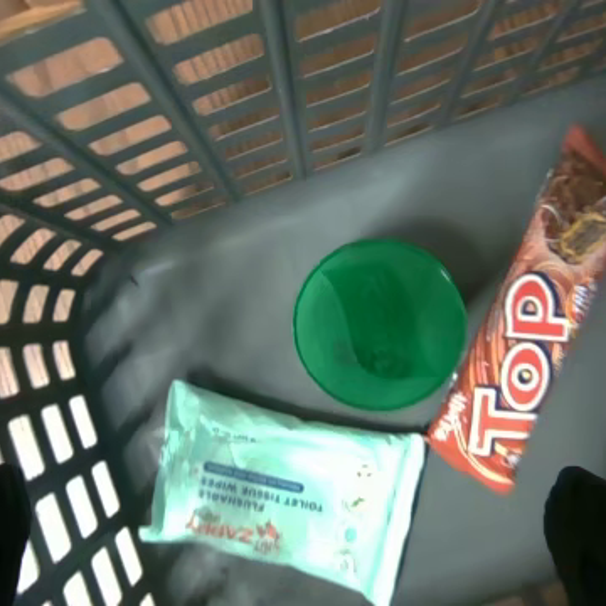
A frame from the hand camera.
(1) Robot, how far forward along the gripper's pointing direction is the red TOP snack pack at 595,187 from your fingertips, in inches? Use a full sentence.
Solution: To be level with the red TOP snack pack at 595,187, the gripper must still advance 7.7 inches.
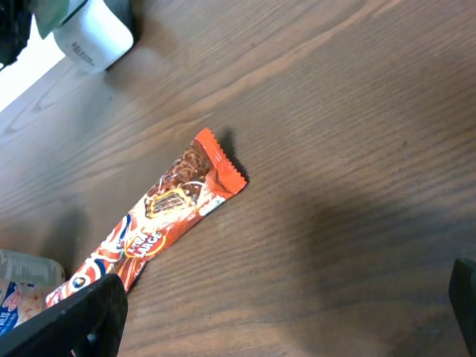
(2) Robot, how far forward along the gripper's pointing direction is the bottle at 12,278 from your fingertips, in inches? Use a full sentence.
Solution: To be level with the bottle at 12,278, the gripper must still advance 4.3 inches.
